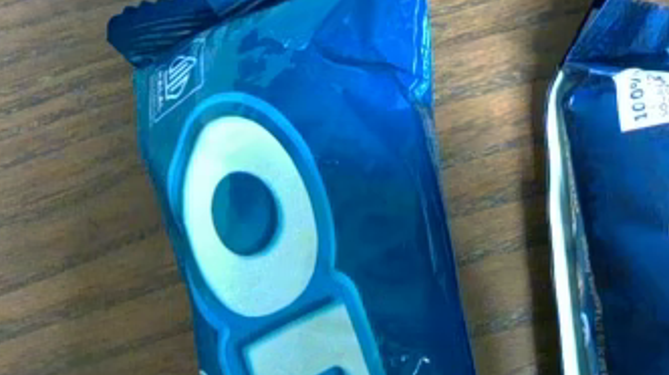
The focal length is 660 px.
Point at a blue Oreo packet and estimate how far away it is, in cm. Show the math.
Location: (281, 59)
Endpoints: (193, 300), (453, 267)
Span in the image = sqrt((453 - 193)^2 + (300 - 267)^2) = 262 px
Actual span: about 3.8 cm
Distance = focal length * actual span / span in the image = 660 * 3.8 / 262 = 9.6 cm
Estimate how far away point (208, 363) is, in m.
0.09
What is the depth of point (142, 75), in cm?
11.2
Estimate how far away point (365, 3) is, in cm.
9.7
